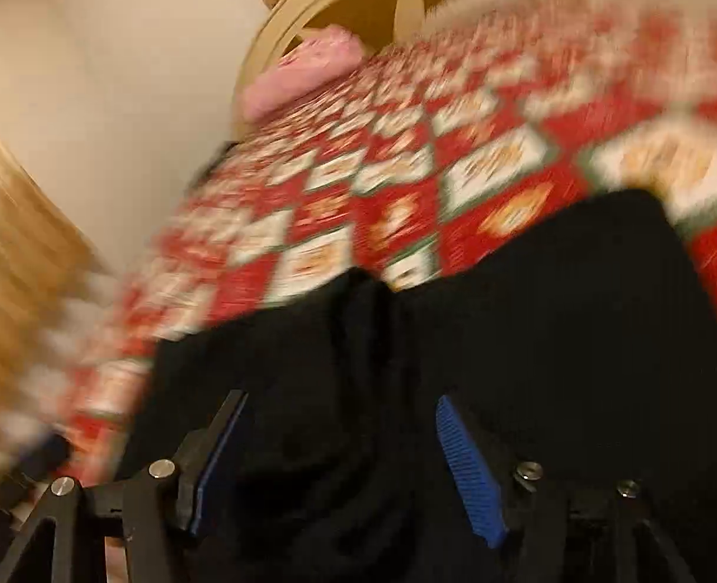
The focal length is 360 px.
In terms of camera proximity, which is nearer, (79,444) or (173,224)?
(79,444)

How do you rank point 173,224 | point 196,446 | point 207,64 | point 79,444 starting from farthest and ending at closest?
point 207,64, point 173,224, point 79,444, point 196,446

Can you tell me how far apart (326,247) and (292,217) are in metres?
0.111

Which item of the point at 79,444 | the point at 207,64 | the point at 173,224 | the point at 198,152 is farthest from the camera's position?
the point at 198,152

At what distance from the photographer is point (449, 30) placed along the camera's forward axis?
3.695 ft

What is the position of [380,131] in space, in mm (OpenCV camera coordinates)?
(34, -234, 495)

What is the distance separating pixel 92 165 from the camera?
147.6 centimetres

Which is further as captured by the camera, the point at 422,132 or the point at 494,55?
the point at 494,55

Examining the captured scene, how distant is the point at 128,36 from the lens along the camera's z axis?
1.445 metres

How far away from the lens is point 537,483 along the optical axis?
62mm

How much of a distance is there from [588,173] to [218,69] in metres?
2.069

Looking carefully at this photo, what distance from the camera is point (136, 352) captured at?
1.335 feet

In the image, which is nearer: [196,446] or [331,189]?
[196,446]

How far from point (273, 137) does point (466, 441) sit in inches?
44.45

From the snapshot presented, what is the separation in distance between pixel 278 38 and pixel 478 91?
1549mm

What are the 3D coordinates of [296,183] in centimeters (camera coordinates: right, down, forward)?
(-8.8, -15.5, 49.8)

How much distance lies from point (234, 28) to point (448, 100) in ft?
5.538

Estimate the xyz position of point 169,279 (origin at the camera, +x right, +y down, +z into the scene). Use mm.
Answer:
(-310, -22, 541)

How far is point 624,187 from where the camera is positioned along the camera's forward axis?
5.14 inches

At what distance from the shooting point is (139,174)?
1760 mm

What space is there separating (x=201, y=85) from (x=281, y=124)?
3.266 feet

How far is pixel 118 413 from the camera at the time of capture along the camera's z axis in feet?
1.043

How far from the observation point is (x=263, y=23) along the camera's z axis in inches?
56.05
